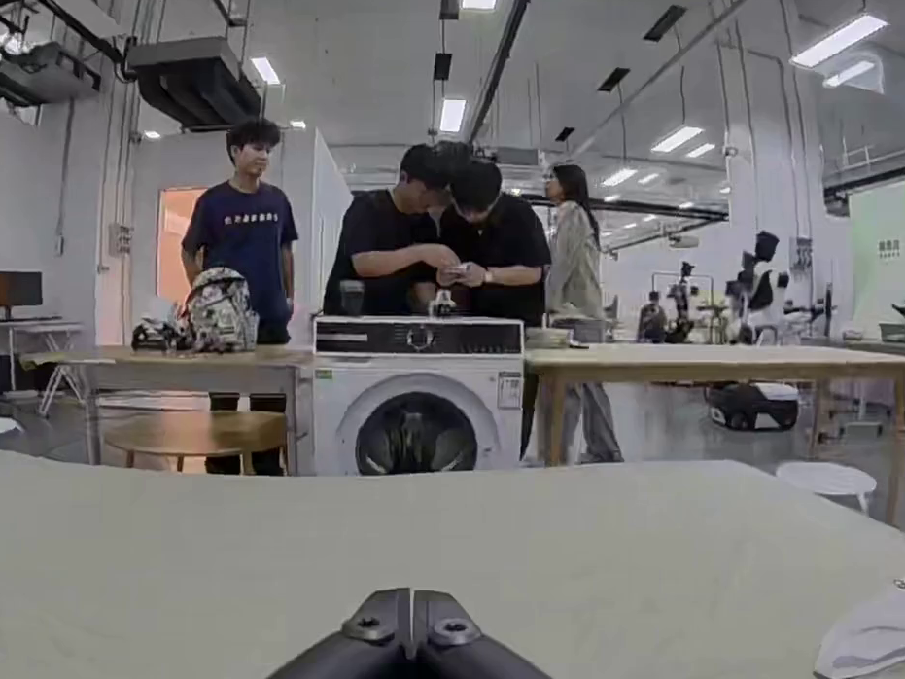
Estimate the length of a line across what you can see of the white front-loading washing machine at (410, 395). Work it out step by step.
Real span ≈ 57.7 cm
Edges: (313, 394), (521, 397)
Span in pixels = √((521 - 313)² + (397 - 394)²) = 208 px
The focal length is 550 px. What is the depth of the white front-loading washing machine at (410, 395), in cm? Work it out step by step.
Distance = focal length · real span / span in pixels = 550 · 57.7 / 208 = 152.6 cm
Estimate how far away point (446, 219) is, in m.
2.173
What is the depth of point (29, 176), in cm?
512.6
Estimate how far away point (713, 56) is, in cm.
599.2
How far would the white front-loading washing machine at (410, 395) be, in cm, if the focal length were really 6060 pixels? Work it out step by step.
Distance = focal length · real span / span in pixels = 6060 · 57.7 / 208 = 1681.1 cm
